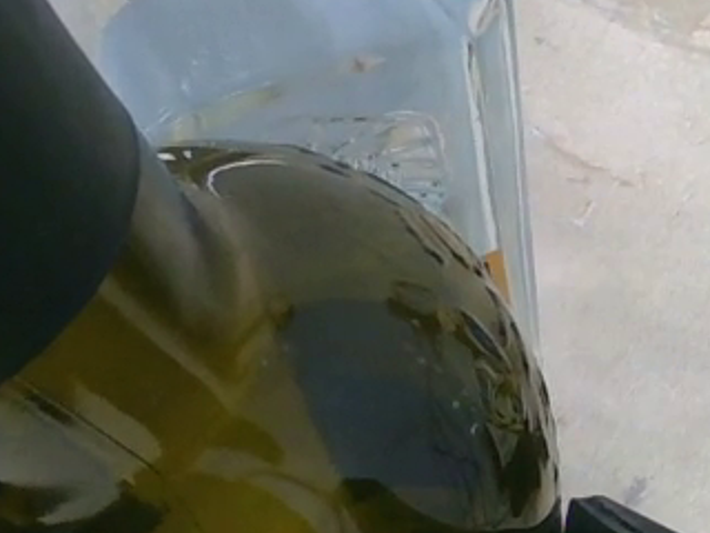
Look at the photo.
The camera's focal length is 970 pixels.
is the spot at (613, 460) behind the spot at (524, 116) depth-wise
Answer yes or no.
no
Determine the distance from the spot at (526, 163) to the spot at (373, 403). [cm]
24.5
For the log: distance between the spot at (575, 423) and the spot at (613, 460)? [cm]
1.5
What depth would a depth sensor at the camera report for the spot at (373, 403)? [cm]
9.6
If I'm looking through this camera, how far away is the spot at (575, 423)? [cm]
28.5
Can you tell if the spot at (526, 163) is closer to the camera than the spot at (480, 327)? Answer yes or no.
no
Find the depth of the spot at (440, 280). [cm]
10.9
